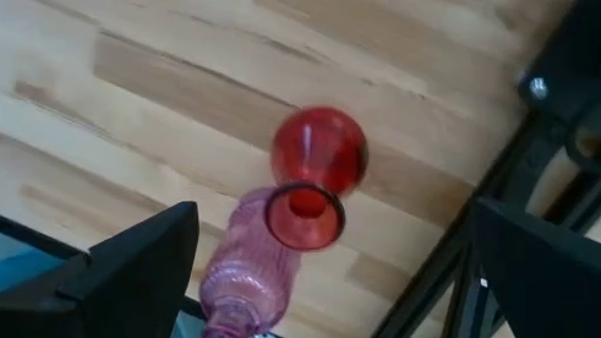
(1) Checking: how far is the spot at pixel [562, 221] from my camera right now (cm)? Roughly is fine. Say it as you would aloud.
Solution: Twenty-eight centimetres.
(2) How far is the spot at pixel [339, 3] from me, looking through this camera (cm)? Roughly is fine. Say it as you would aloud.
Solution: Twenty-six centimetres.
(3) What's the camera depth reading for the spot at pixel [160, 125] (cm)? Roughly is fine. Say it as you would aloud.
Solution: Thirty-two centimetres.
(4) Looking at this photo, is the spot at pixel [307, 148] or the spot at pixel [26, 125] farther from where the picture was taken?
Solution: The spot at pixel [26, 125].
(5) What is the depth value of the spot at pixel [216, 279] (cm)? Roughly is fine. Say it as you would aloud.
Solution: Twenty-six centimetres.
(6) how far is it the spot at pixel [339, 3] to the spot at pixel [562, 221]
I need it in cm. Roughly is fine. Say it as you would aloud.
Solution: Twenty-two centimetres.
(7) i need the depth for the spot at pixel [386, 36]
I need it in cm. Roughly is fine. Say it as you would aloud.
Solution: Twenty-six centimetres.
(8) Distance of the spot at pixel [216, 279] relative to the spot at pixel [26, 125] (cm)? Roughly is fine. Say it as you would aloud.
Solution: Twenty-three centimetres.
